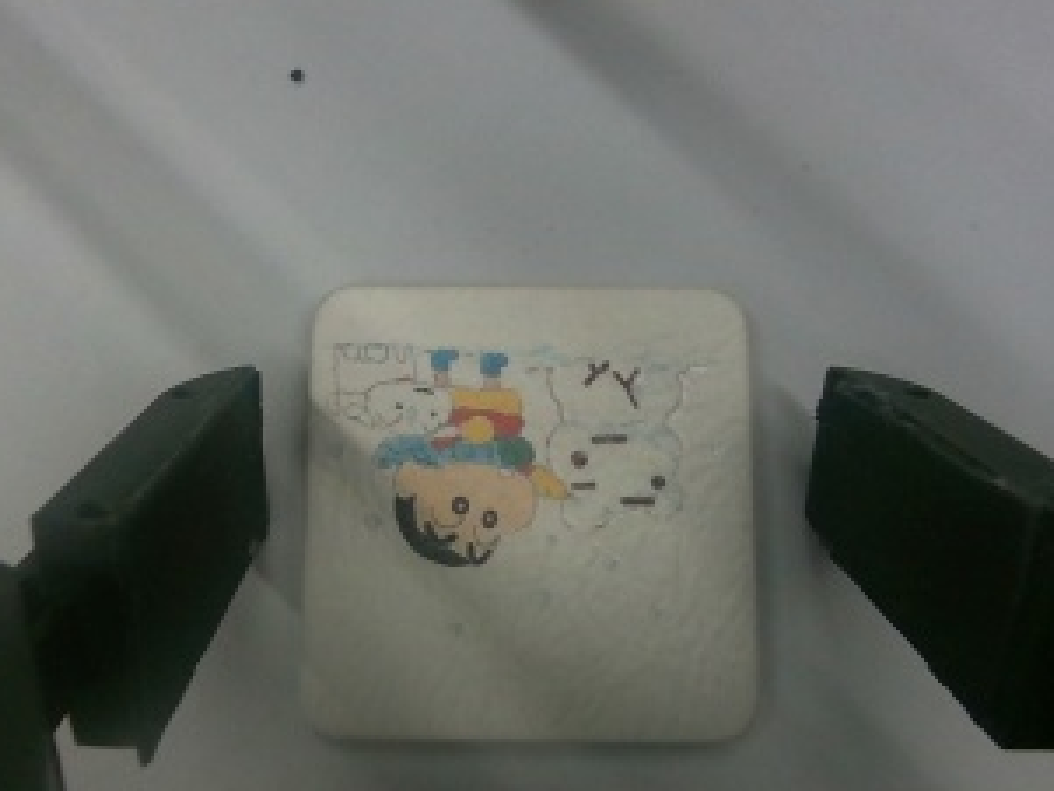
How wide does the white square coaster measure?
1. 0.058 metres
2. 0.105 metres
1. 0.058 metres

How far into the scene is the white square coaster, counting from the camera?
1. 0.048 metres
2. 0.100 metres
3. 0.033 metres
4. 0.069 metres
2. 0.100 metres

